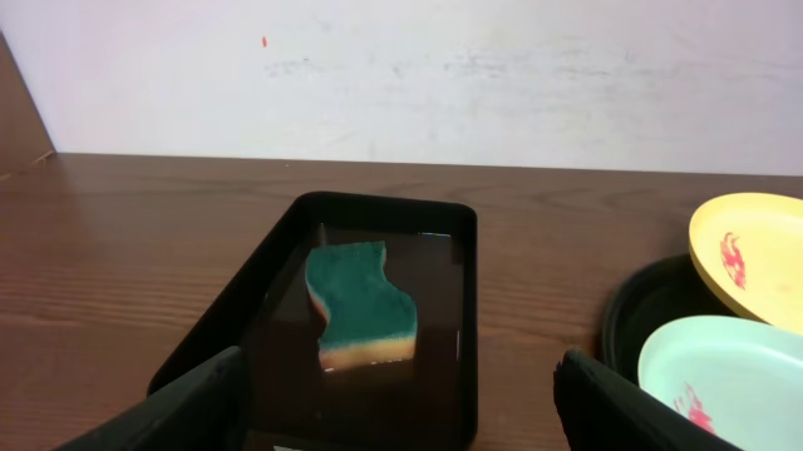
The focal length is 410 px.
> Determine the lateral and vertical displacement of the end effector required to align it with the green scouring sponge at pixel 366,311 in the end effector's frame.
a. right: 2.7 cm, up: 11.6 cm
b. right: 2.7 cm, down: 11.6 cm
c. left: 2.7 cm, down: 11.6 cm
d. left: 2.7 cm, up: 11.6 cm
c. left: 2.7 cm, down: 11.6 cm
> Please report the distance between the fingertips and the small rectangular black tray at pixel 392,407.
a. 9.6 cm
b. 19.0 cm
b. 19.0 cm
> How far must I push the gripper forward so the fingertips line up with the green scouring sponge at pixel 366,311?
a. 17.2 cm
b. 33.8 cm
a. 17.2 cm
